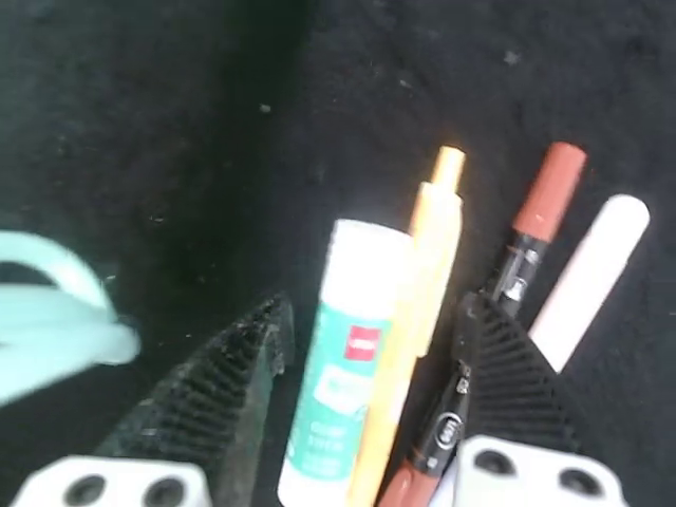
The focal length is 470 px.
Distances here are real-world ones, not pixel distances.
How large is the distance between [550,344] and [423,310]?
0.04m

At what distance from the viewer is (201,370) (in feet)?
0.34

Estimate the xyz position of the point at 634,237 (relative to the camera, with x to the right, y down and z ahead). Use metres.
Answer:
(0.077, -0.005, 0.131)

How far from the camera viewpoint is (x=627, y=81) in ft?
0.41

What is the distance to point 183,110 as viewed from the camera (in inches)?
4.74

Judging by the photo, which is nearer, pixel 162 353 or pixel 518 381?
pixel 518 381

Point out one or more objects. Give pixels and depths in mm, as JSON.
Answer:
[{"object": "marker", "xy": [528, 231], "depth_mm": 129}, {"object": "orange pen", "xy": [418, 286], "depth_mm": 125}, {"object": "white glue stick", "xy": [338, 359], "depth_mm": 118}]

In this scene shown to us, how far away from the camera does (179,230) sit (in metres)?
0.13

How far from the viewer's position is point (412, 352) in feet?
0.42

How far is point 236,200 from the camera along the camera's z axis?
12.6 centimetres

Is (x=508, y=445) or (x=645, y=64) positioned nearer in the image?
(x=508, y=445)

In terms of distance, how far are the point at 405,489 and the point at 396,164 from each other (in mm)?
93

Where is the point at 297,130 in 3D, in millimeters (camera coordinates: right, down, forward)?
(-14, -32, 123)

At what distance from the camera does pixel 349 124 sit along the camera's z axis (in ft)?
0.41

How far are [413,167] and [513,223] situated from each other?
0.03 metres

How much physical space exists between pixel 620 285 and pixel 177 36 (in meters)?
0.14

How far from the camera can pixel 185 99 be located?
120mm
